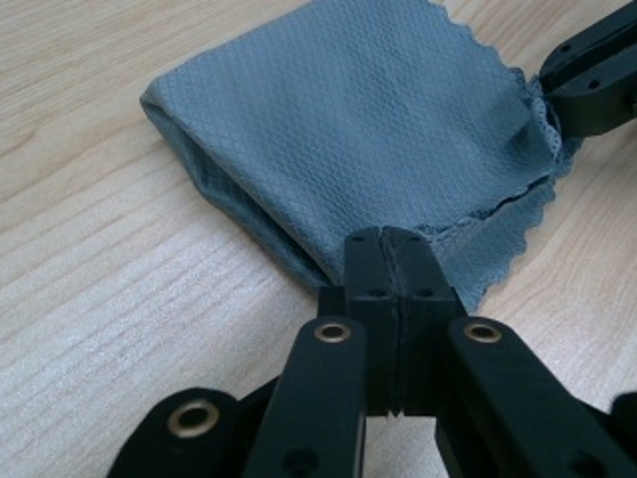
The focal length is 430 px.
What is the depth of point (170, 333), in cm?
11.2
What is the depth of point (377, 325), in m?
0.078
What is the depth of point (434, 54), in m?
0.160
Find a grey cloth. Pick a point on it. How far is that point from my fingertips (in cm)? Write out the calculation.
Where the fingertips would meet: pixel (375, 268), depth ≈ 11.4 cm
Grey cloth: pixel (351, 122), depth ≈ 13.4 cm
Ahead = object depth - fingertip depth = 13.4 - 11.4 = 2.0 cm
Right of the fingertips ≈ -0.6 cm
Down from the fingertips ≈ -4.4 cm
Total distance = √(ahead² + right² + down²) = √(2.0² + (-0.6)² + (-4.4)²) = 4.9 cm
